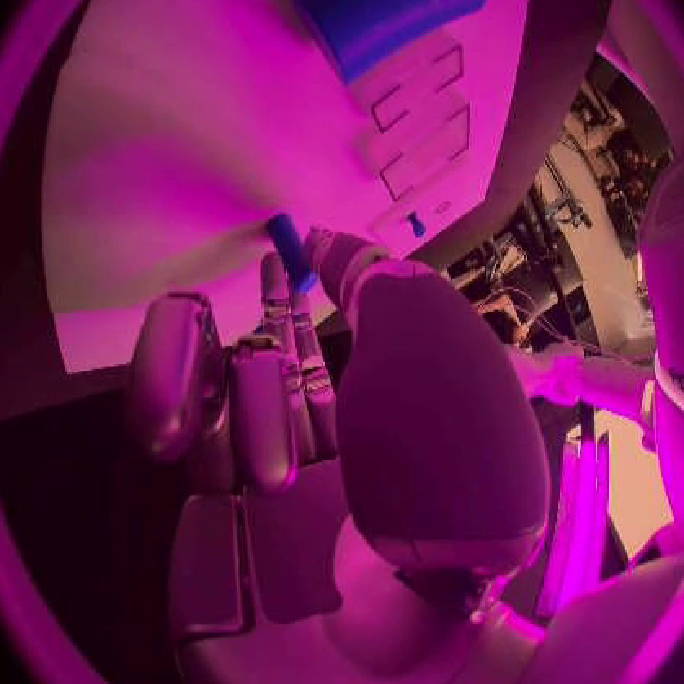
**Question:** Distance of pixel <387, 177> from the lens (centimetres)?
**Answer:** 12.2 centimetres, roughly.

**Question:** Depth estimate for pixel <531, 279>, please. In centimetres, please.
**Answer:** Pixel <531, 279> sits about 112.2 centimetres away.

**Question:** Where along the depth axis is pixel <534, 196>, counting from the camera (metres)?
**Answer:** That's 0.446 metres.

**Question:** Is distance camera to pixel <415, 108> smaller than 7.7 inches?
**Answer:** yes

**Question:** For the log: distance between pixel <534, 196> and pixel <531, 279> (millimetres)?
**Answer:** About 973 millimetres apart.

